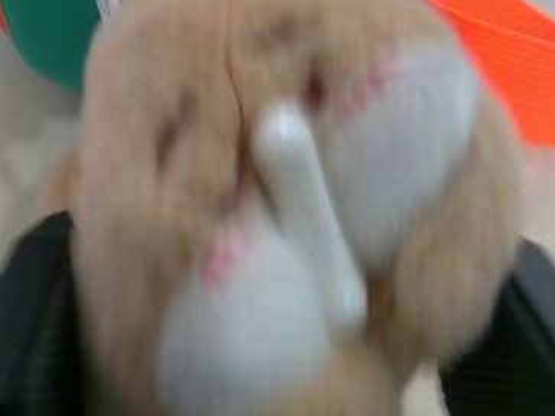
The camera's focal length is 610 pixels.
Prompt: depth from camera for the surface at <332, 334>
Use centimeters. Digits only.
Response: 6.7

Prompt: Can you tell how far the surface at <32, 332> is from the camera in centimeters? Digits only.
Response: 6.0

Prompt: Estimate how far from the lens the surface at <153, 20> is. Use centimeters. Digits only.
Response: 7.2

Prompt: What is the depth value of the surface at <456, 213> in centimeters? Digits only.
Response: 7.0

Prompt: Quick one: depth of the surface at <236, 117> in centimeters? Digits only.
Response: 6.8

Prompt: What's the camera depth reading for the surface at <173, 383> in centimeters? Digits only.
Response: 6.3

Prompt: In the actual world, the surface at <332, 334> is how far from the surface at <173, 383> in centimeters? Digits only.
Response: 1.8

